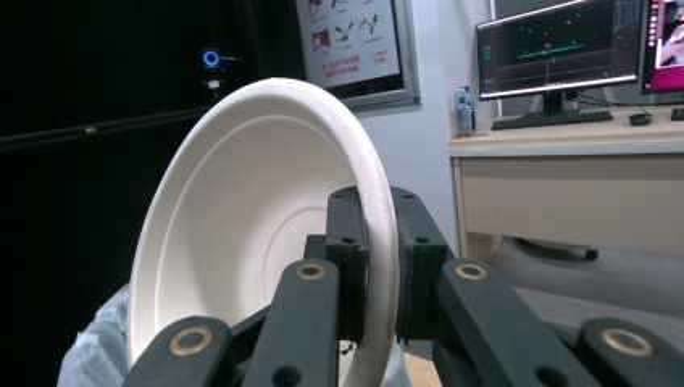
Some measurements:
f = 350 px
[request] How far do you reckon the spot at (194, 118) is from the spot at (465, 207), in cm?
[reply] 119.5 centimeters
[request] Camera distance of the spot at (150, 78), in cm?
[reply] 127.7 centimeters
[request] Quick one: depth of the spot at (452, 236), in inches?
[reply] 63.4 inches
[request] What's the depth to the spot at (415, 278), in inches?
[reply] 3.1 inches
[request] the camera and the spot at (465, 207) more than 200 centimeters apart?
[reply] no
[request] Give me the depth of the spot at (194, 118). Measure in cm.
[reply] 138.2 centimeters
